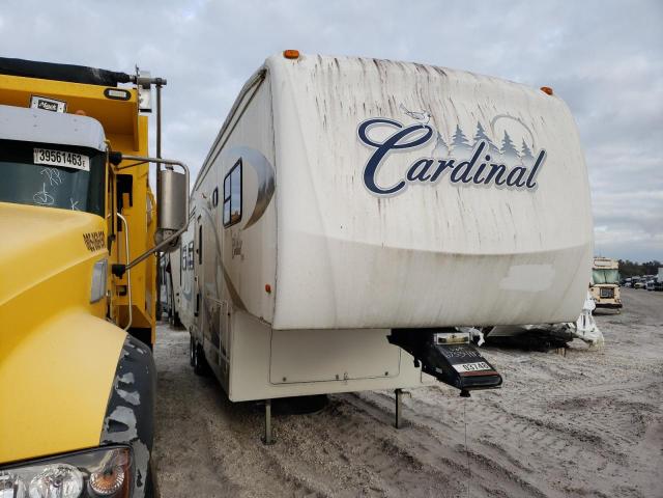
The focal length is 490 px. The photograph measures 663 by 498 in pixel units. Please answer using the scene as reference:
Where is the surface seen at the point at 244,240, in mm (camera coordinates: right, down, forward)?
(-792, -81, 4527)

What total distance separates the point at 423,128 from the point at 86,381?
2.69m

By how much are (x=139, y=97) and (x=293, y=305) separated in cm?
299

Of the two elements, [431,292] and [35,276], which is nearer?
[35,276]

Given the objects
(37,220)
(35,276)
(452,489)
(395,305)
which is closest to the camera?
(35,276)

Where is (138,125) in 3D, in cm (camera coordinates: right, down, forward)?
(-194, -124, 497)

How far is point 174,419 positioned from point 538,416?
179 inches

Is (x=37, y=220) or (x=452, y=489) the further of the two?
(x=452, y=489)

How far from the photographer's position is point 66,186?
346 centimetres

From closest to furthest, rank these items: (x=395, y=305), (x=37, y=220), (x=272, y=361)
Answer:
(x=37, y=220) → (x=395, y=305) → (x=272, y=361)

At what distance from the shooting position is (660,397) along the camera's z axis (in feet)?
23.9

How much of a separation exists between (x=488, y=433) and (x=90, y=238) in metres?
4.59

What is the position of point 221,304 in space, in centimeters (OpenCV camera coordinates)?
(-130, 65, 581)

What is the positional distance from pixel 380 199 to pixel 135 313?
3.33 metres

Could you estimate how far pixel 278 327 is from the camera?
3373 mm

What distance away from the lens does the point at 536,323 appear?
4.03m

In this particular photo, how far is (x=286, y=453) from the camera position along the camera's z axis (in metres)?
4.94

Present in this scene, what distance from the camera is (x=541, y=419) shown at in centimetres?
611

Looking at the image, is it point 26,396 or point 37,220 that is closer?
point 26,396

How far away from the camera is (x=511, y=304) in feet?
12.4

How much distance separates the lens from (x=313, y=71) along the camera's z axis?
355 centimetres

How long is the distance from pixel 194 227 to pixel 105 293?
16.7ft

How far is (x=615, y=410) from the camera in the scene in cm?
661
